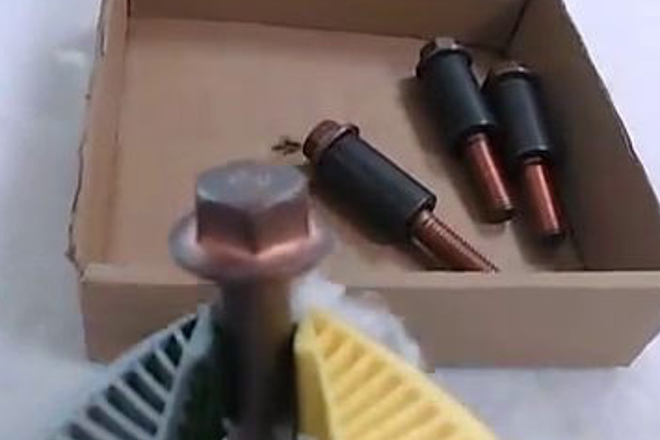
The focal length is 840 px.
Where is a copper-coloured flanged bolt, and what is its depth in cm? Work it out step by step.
Location: (350, 169)
Endpoints: (375, 233), (419, 182)
Apparent size = √((419 − 375)² + (233 − 182)²) = 67 px
True size ≈ 2.2 cm
Distance = focal length × true size / apparent size = 840 × 2.2 / 67 = 27.6 cm
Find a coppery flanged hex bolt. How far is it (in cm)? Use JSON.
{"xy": [251, 238], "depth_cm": 10.8}
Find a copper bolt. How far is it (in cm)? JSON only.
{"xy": [536, 175], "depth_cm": 29.1}
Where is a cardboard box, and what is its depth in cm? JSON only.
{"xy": [246, 34], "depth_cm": 33.7}
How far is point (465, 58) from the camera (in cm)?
32.4
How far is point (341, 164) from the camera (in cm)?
27.6
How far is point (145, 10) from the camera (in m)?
0.337
